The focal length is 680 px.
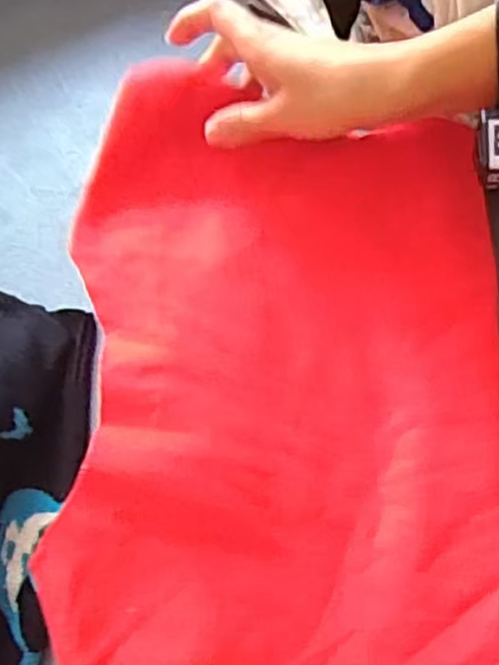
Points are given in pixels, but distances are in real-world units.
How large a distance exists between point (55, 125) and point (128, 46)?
3.20 inches

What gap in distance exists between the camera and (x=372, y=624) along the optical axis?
33.9cm

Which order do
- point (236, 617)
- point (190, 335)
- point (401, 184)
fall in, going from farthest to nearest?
point (401, 184) > point (190, 335) > point (236, 617)

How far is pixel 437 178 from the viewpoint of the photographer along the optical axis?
443mm

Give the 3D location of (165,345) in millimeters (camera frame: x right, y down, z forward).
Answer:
(-44, 10, 392)

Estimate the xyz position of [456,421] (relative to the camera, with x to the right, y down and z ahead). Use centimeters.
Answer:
(11.9, 5.1, 37.6)

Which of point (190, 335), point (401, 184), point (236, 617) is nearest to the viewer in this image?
point (236, 617)

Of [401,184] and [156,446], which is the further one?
[401,184]

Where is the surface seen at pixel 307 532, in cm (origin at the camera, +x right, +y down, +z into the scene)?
(3.2, 11.1, 36.3)

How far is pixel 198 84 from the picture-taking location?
1.555 feet

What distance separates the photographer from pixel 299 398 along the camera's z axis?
1.284 feet

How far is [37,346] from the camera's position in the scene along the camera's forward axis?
0.457 m

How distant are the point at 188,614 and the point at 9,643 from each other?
0.395 feet

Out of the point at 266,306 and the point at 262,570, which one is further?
the point at 266,306

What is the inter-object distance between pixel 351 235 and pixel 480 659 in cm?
26.6

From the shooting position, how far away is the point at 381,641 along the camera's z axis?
0.334m

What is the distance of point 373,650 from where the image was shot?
13.09 inches

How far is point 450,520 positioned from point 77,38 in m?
0.458

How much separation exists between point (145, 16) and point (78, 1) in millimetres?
52

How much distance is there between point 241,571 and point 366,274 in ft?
0.645

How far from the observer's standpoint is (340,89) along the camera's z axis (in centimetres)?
39.2

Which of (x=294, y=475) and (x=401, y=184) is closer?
(x=294, y=475)

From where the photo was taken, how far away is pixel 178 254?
0.428m
